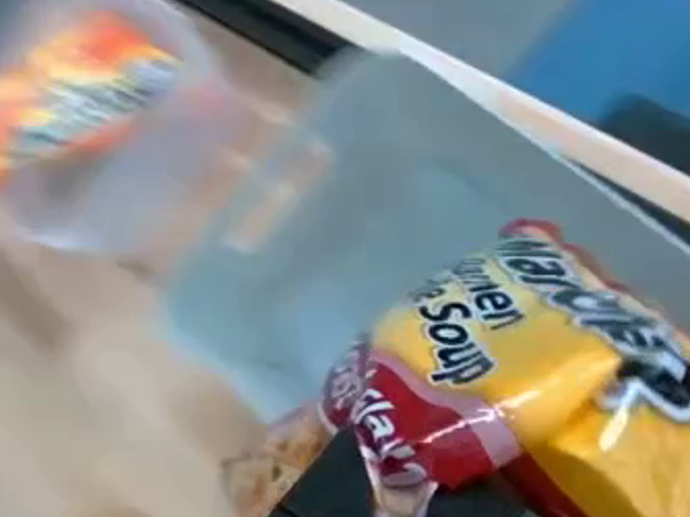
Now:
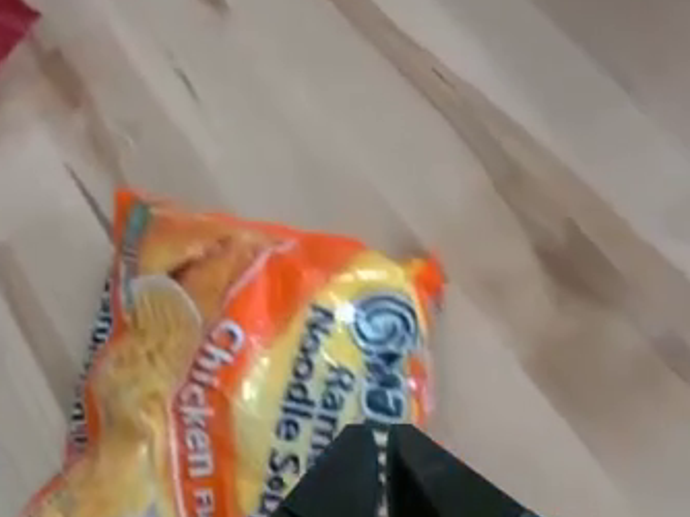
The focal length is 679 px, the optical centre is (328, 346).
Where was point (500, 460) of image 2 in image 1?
out of view
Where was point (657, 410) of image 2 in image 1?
out of view
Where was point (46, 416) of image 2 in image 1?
out of view
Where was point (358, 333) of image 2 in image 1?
out of view
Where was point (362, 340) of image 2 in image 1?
out of view
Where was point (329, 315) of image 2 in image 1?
out of view
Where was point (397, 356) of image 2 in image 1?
out of view
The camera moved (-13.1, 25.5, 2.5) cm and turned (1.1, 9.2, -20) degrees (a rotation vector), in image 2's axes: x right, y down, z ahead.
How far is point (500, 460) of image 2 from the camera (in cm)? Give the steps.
Same point in image 1: out of view, so can't triangulate
Estimated depth ~ 20.5 cm
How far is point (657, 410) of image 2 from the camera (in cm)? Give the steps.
Same point in image 1: out of view, so can't triangulate
Estimated depth ~ 20.4 cm
